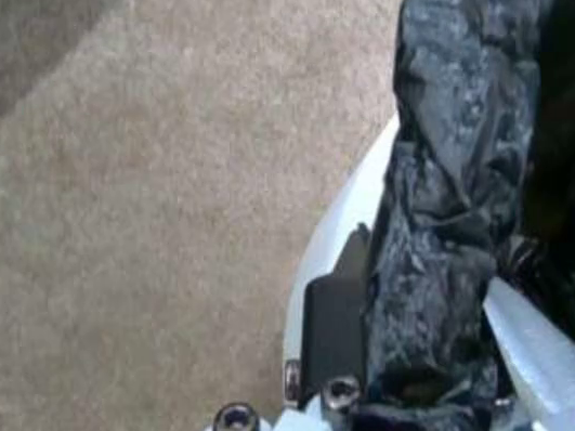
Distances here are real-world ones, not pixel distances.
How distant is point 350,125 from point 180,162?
17.3 centimetres

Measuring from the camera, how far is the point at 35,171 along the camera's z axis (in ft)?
1.537

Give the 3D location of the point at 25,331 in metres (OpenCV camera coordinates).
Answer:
(-0.200, 0.068, 0.420)

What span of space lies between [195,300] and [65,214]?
12.1 cm

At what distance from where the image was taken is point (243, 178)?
50.1 centimetres

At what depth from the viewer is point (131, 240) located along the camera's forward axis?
46.0 centimetres

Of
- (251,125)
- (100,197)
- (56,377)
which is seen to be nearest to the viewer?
(56,377)

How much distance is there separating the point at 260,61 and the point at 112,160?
16.7 cm

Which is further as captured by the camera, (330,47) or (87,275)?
(330,47)

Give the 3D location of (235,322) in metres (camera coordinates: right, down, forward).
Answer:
(-0.043, 0.068, 0.449)

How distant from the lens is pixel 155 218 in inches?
18.56

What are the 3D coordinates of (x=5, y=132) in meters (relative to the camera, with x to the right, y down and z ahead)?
(-0.239, -0.052, 0.477)

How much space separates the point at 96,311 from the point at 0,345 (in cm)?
7.0

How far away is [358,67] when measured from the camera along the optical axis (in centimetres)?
57.8

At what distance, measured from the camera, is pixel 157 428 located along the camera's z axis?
40.8cm

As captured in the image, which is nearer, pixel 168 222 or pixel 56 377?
pixel 56 377

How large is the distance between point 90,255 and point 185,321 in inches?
3.49

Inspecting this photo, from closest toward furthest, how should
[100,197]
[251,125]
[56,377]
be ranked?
[56,377]
[100,197]
[251,125]

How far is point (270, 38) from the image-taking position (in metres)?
0.567

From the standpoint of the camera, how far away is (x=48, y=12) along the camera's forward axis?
53.0 cm

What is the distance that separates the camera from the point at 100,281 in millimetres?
443

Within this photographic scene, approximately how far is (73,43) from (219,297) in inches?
9.16
